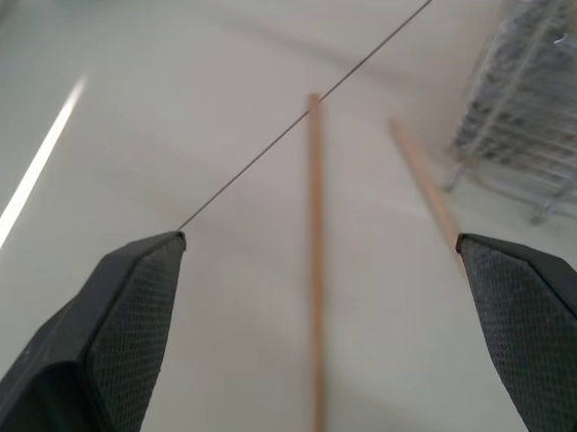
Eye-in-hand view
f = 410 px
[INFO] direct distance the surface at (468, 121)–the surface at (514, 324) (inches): 6.7
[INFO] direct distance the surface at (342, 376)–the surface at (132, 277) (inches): 5.9
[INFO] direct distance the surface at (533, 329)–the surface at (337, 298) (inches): 5.7
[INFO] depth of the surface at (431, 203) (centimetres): 24.2
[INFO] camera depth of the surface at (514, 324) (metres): 0.080
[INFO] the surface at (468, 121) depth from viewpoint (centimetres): 22.3
